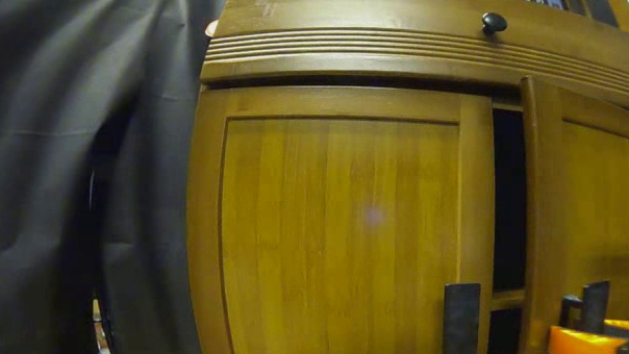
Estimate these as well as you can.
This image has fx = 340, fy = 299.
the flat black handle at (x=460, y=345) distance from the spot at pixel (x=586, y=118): 260 millimeters
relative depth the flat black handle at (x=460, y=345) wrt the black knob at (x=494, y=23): -38 millimeters
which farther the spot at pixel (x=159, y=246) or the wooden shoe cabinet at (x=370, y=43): The spot at pixel (x=159, y=246)
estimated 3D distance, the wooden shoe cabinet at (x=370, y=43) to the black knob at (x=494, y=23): 123 millimeters
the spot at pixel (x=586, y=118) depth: 223 millimeters
